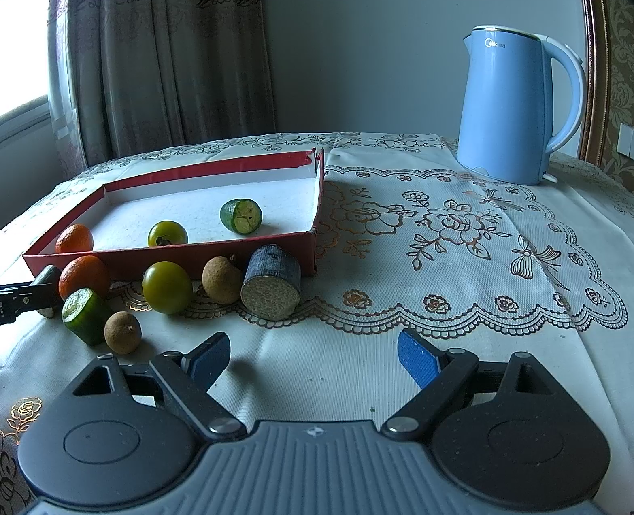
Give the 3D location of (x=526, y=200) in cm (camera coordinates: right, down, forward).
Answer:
(26.5, -7.4, 31.1)

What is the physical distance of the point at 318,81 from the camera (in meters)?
1.072

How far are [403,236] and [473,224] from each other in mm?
77

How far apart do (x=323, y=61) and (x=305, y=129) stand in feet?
1.029

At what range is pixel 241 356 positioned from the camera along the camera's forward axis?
15.8 cm

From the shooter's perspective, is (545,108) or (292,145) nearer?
(545,108)

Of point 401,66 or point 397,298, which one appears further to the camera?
point 401,66

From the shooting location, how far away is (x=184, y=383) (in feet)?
0.232

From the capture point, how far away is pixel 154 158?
56.4 centimetres

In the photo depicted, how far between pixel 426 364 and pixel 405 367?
0.133 feet

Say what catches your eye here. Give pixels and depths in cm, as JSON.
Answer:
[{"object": "box", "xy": [171, 258], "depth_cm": 19.5}, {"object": "patterned tablecloth", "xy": [458, 245], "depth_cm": 23.5}, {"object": "blue kettle", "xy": [515, 104], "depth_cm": 30.6}]

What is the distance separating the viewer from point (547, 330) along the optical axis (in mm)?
150

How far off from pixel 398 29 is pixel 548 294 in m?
1.063

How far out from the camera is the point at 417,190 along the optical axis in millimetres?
333

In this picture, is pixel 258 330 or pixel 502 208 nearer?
pixel 258 330

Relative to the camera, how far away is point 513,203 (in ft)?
0.989

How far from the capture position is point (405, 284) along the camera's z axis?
202 millimetres

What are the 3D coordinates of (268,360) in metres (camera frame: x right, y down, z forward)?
(-0.026, 0.056, 0.155)
